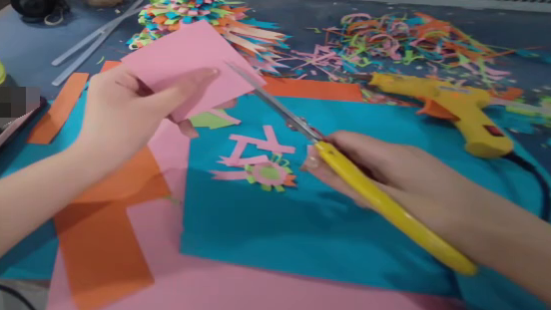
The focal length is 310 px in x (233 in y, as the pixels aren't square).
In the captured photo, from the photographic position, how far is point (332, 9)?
1.745 feet

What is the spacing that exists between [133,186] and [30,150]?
4.31 inches

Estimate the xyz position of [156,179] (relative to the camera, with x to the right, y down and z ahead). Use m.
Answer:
(-0.096, 0.032, 0.269)

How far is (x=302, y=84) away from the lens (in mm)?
387

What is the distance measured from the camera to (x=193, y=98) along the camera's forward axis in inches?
8.29

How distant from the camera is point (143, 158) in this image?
0.277 metres

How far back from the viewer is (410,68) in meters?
0.461

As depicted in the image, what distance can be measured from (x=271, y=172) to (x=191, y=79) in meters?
0.138

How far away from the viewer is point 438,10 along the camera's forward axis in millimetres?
584

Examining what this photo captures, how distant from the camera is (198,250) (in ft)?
0.805

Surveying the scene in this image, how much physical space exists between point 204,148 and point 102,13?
0.353m

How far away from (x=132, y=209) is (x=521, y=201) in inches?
11.99

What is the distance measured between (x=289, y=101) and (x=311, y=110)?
0.94 inches

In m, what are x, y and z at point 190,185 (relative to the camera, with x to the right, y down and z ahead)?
(-0.067, 0.036, 0.270)

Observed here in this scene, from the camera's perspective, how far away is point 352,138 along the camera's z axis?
10.41 inches

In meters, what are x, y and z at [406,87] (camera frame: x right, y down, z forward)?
(0.132, -0.098, 0.397)

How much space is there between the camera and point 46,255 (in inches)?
8.31

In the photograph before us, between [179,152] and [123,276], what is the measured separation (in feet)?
0.414
